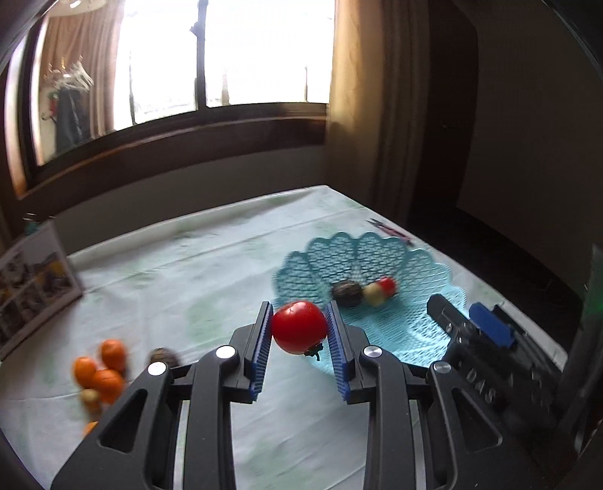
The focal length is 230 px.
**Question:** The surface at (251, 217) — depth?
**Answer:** 46.1cm

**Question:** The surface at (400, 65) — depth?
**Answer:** 60.9cm

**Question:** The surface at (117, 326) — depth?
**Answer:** 22.7cm

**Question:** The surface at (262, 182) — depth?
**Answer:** 79.5cm

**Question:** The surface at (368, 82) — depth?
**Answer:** 63.5cm

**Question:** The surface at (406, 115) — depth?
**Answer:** 78.0cm

